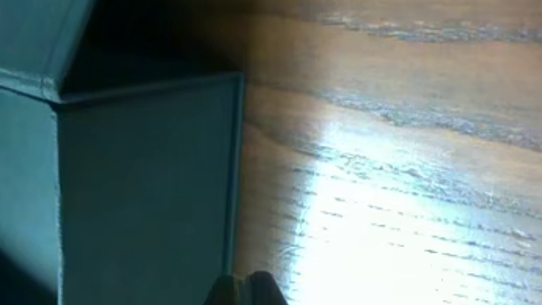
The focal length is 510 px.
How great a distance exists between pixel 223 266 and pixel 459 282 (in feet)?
0.288

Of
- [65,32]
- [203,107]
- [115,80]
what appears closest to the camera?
[65,32]

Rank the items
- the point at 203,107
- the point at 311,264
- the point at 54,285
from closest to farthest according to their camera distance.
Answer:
the point at 203,107, the point at 311,264, the point at 54,285

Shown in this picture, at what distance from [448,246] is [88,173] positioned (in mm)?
109

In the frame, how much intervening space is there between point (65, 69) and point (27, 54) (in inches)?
0.57

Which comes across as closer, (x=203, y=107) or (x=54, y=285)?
(x=203, y=107)

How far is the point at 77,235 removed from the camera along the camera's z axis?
0.137 meters

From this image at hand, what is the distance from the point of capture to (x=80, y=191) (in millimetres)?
134

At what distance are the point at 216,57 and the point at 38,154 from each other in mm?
125

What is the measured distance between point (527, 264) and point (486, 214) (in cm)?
1.7

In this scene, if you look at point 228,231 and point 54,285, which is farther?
point 54,285

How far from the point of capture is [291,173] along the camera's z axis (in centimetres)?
18.5

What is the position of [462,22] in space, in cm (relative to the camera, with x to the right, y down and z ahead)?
(5.3, -3.6, 14.4)

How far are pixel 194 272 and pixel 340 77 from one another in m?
0.088

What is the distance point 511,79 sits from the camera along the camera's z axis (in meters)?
0.141

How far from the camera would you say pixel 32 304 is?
28.7 centimetres

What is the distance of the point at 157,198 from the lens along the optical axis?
161mm

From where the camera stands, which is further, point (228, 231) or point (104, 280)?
point (228, 231)

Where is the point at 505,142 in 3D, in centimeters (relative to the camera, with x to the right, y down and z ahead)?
(6.5, -0.3, 14.6)

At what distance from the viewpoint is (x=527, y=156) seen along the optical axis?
14.4 centimetres

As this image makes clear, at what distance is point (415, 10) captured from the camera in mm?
150

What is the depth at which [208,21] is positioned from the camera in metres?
0.188

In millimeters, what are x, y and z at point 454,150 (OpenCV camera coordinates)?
(54, -1, 153)
